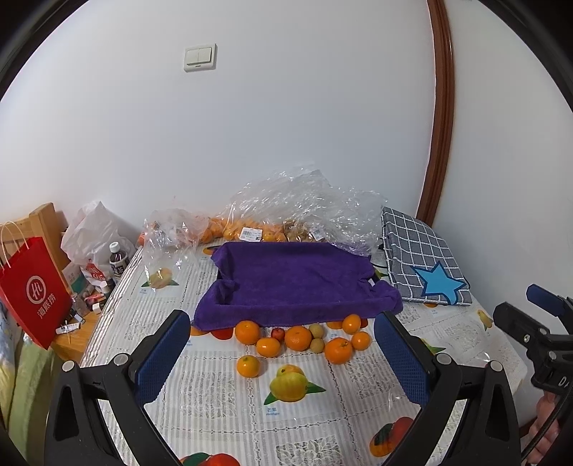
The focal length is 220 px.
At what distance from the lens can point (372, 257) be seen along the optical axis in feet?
1.861

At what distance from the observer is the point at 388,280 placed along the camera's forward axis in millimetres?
489

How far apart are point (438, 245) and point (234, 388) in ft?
2.130

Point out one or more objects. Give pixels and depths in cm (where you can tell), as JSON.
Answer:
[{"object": "red paper bag", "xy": [33, 290]}, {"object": "bottle", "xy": [118, 260], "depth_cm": 46.9}, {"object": "small red fruit", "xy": [277, 334], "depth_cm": 33.1}, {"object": "blue star", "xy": [440, 282], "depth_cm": 44.5}]

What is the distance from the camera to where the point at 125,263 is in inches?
19.23

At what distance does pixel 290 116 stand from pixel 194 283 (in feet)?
1.643

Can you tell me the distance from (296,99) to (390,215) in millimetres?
435

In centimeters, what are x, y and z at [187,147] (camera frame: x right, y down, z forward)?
(-27.5, -29.0, 53.8)

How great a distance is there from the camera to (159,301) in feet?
1.240

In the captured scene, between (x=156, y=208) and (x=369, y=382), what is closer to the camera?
(x=369, y=382)

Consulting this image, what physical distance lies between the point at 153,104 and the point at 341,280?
69.5cm

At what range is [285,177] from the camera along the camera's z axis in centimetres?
61.3

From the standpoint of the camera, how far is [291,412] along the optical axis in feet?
0.762

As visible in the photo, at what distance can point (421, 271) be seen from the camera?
48.6cm

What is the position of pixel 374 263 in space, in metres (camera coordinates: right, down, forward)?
(0.239, 0.039, 0.545)

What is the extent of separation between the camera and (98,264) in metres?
0.472

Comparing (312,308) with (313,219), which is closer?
(312,308)

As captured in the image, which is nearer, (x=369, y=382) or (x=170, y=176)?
(x=369, y=382)
